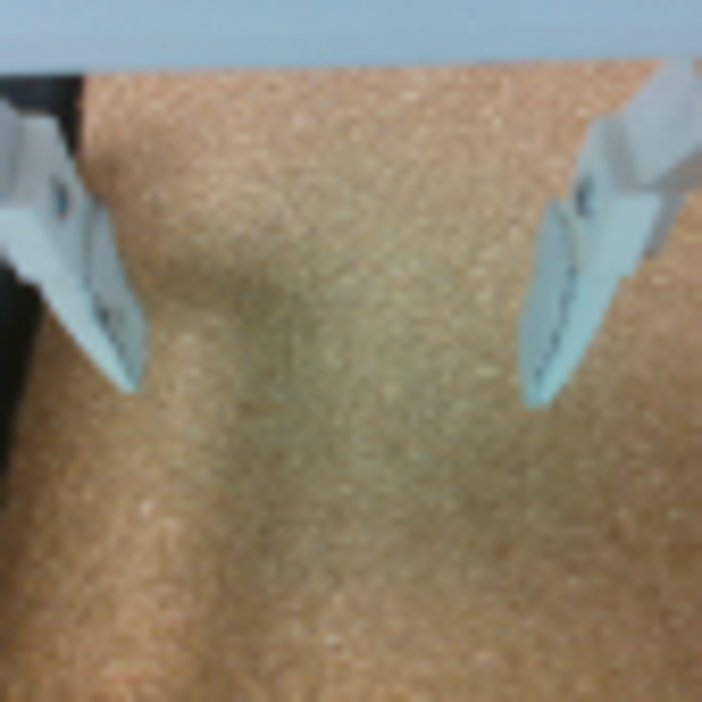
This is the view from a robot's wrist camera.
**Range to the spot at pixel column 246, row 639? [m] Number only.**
0.334

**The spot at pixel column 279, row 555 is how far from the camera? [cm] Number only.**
34.5

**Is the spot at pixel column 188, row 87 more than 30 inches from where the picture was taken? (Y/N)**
N

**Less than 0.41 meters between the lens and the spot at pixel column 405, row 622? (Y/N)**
Y

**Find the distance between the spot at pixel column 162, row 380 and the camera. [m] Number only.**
0.380

